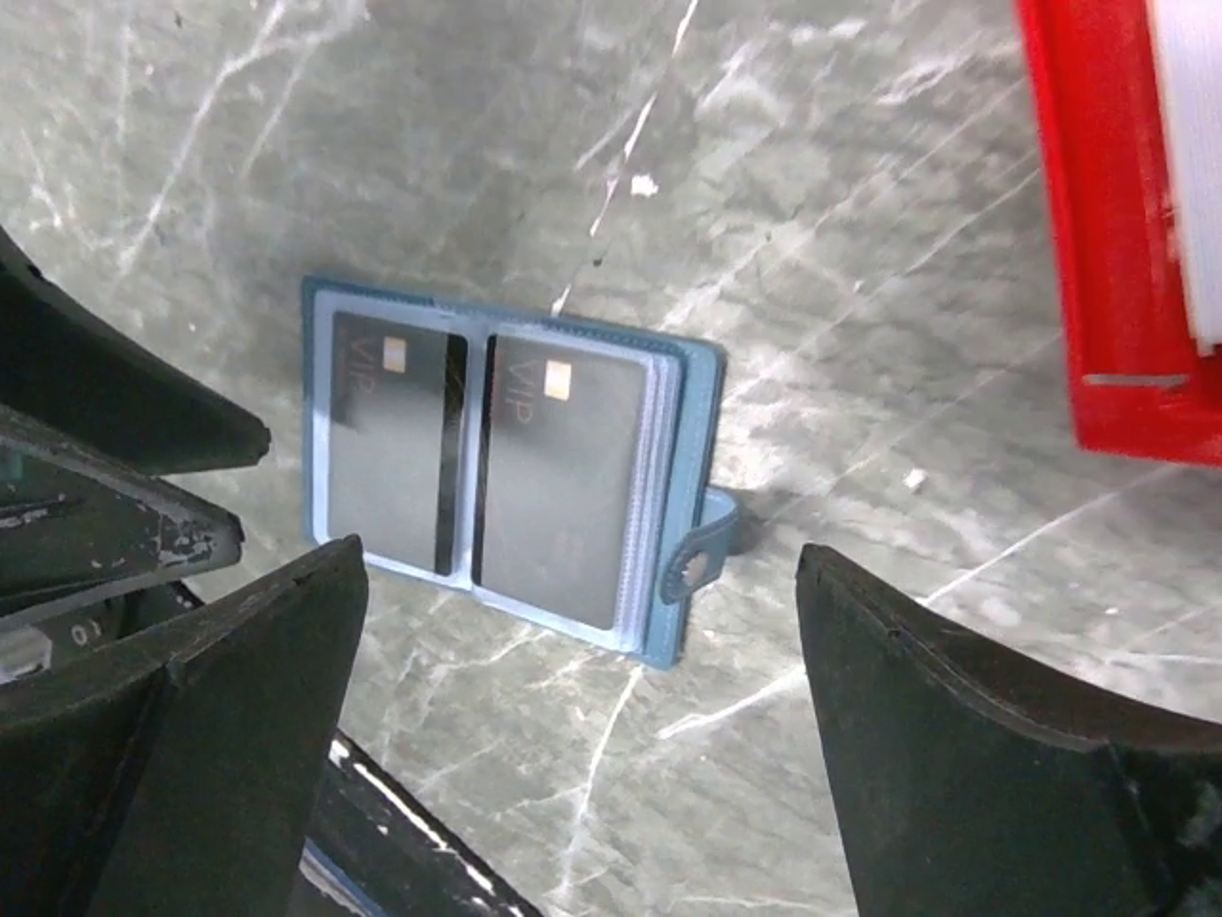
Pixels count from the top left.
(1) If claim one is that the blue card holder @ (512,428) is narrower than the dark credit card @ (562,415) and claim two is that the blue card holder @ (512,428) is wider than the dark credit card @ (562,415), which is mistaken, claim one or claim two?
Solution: claim one
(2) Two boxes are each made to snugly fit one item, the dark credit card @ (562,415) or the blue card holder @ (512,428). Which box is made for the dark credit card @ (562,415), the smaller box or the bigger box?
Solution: the smaller box
